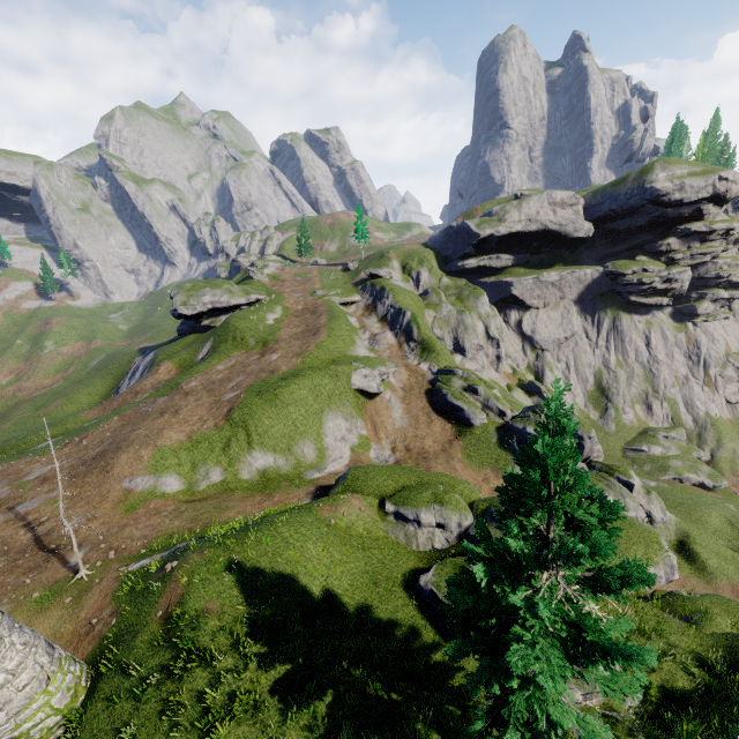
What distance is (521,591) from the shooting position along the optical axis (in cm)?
860

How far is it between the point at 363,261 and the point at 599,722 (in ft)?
226

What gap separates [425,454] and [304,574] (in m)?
19.0

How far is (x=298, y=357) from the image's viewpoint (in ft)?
130

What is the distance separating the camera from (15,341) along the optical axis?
243 feet

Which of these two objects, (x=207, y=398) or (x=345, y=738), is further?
(x=207, y=398)

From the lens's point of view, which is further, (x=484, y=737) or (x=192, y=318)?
(x=192, y=318)

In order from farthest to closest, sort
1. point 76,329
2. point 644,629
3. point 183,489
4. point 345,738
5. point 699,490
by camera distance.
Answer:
point 76,329 > point 699,490 > point 183,489 > point 644,629 > point 345,738

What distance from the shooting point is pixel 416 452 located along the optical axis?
3481cm

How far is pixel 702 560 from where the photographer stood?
27.2 m

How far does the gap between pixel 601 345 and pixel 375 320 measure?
130 ft

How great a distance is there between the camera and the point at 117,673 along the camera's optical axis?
14430mm

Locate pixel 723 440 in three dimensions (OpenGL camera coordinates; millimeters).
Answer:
(53159, -10666, -55500)

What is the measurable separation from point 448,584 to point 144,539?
20551mm

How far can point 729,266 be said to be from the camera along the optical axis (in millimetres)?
62125

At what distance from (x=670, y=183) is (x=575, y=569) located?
72.2 metres

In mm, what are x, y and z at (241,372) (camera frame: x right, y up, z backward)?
(-13219, -299, -38281)

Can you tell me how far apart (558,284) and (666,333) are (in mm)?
20051

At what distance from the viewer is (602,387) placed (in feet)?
200

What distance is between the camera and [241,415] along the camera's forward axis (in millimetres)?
31734

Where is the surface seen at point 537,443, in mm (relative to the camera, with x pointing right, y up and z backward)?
(3936, -1745, -8656)

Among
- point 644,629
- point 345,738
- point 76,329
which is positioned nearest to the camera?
point 345,738

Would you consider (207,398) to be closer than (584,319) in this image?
Yes
